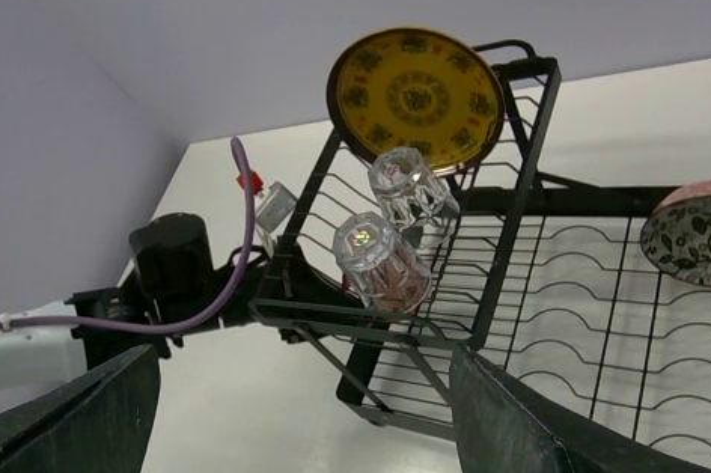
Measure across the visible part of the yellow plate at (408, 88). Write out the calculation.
True size ~ 14.8 cm
Edge pixels: (327, 98), (502, 98)
Apparent size = 502 - 327 = 175 px
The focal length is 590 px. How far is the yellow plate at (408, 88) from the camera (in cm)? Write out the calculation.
Depth = focal length * true size / apparent size = 590 * 14.8 / 175 = 49.9 cm
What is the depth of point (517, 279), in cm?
65.4
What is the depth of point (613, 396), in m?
0.540
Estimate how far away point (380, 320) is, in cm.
48.5
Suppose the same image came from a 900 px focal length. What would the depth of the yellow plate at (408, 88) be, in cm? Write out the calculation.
Depth = focal length * true size / apparent size = 900 * 14.8 / 175 = 76.1 cm
